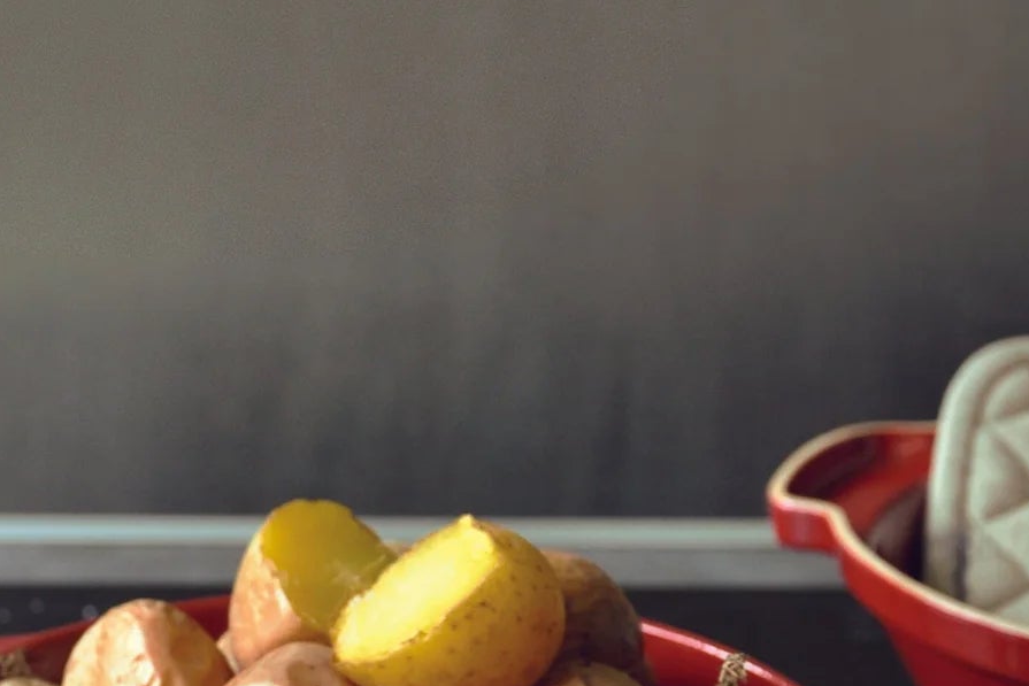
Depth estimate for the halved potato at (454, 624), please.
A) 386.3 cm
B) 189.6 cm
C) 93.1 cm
C)
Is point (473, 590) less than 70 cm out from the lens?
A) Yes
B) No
B)
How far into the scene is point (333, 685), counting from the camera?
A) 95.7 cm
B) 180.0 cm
A)
